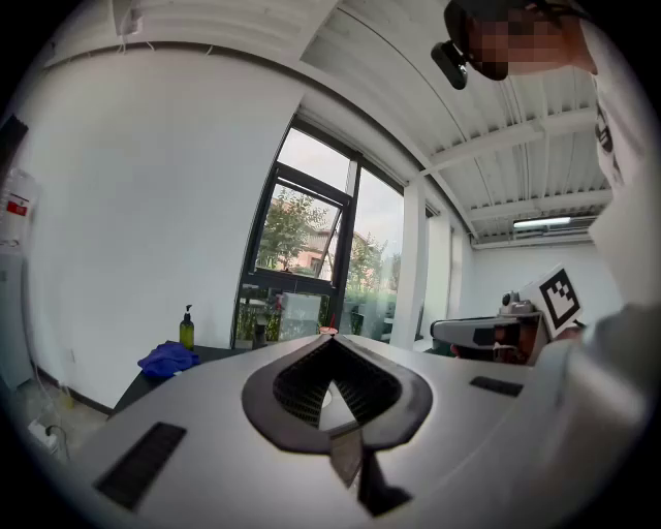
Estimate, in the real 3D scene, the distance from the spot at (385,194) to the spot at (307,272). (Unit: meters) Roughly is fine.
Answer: My estimate is 1.5 meters.
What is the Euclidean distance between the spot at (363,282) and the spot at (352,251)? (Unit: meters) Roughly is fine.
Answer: I get 0.4 meters.
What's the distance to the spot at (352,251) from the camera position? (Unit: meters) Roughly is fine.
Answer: The spot at (352,251) sits about 1.6 meters away.
